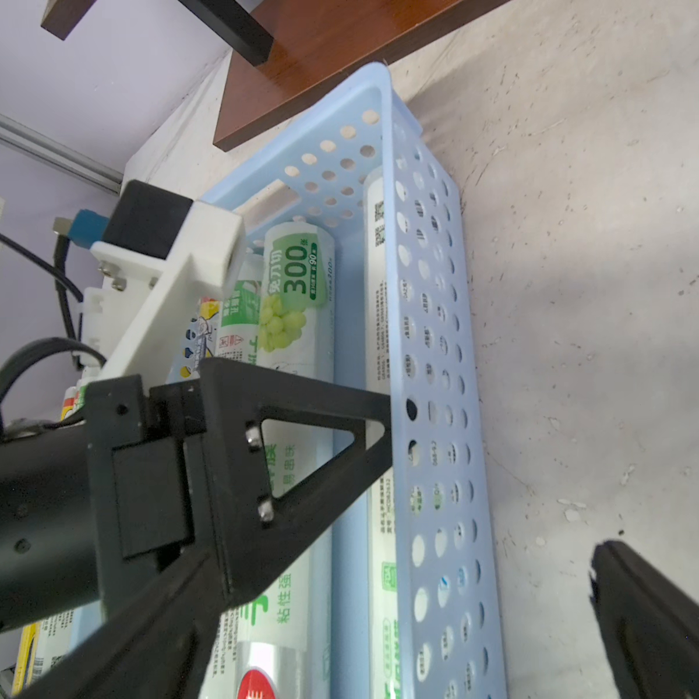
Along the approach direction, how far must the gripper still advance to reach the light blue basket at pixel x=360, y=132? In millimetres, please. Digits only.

168

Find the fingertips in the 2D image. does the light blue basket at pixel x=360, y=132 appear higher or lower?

higher

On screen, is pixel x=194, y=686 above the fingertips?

no

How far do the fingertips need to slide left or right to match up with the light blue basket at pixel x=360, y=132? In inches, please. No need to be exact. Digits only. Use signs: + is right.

-1

